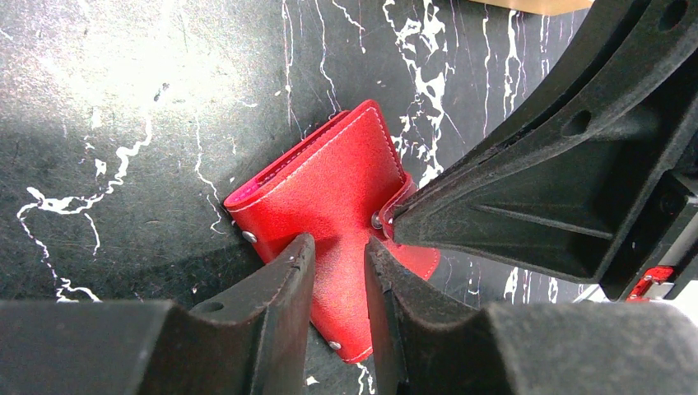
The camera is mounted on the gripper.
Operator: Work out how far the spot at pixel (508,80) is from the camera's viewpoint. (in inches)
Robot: 10.4 inches
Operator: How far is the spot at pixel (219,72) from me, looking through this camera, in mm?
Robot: 129 millimetres
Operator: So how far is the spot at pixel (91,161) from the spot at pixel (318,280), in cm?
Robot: 9.5 centimetres
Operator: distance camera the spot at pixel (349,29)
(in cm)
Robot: 16.4 centimetres
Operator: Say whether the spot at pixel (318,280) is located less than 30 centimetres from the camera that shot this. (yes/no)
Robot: yes
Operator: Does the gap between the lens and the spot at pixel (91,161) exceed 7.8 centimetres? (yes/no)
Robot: yes
